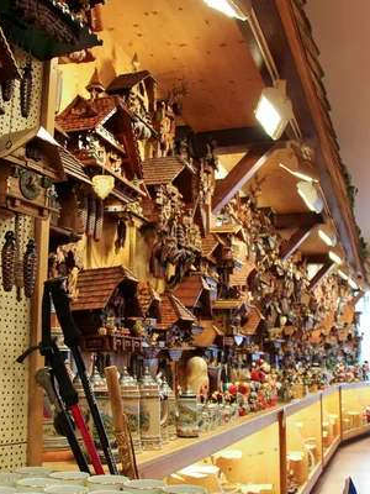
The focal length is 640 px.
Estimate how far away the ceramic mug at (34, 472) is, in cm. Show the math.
Opposite edges: (14, 471), (53, 470)
Actual size ≈ 11.0 cm
Size in pixels = √((53 - 14)² + (471 - 470)²) = 39 px
Depth = focal length · actual size / size in pixels = 640 · 11.0 / 39 = 180.5 cm
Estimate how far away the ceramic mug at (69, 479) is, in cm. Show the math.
Opposite edges: (49, 474), (87, 479)
Actual size ≈ 10.1 cm
Size in pixels = √((87 - 49)² + (479 - 474)²) = 38 px
Depth = focal length · actual size / size in pixels = 640 · 10.1 / 38 = 170.1 cm
